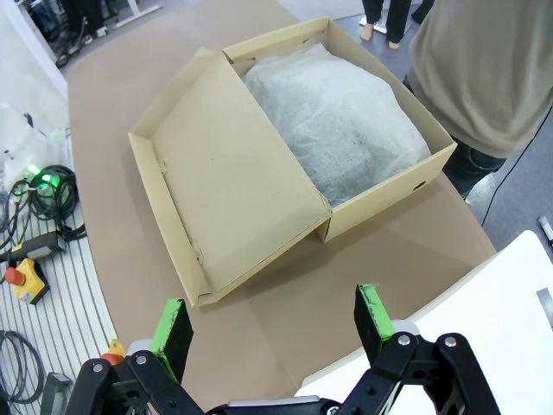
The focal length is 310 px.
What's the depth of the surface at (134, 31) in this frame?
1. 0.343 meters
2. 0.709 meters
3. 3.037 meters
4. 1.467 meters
2. 0.709 meters

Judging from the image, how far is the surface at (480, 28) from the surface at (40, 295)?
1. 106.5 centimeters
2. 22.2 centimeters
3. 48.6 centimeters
1. 106.5 centimeters

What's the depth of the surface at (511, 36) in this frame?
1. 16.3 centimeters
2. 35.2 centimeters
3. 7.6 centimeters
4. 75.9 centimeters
2. 35.2 centimeters

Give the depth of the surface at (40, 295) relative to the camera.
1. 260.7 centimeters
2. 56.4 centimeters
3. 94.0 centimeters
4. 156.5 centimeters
2. 56.4 centimeters

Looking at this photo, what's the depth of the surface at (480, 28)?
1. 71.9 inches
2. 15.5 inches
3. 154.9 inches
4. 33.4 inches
2. 15.5 inches

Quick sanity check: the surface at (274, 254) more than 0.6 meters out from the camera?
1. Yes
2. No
2. No

